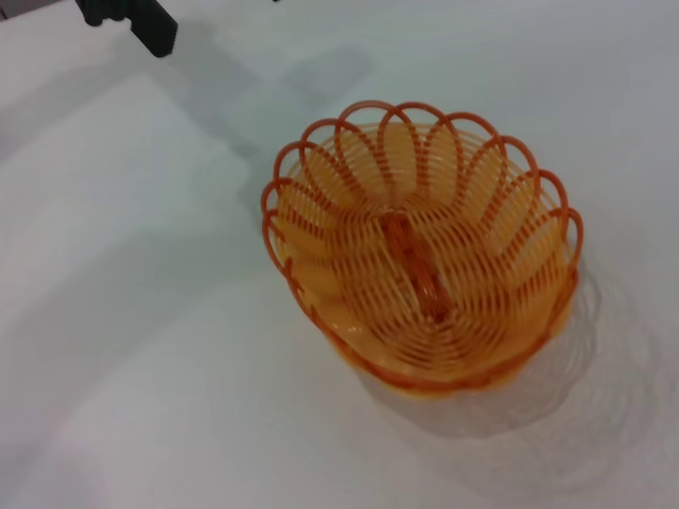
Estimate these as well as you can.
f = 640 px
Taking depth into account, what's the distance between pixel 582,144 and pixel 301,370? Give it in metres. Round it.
Looks like 0.24 metres.
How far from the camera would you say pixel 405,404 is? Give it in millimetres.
I'd estimate 301 millimetres.
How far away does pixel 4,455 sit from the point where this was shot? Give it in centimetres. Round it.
It's 31 centimetres away.
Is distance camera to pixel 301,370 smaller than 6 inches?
no
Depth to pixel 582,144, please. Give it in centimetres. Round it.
Roughly 42 centimetres from the viewpoint.
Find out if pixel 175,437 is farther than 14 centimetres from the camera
yes
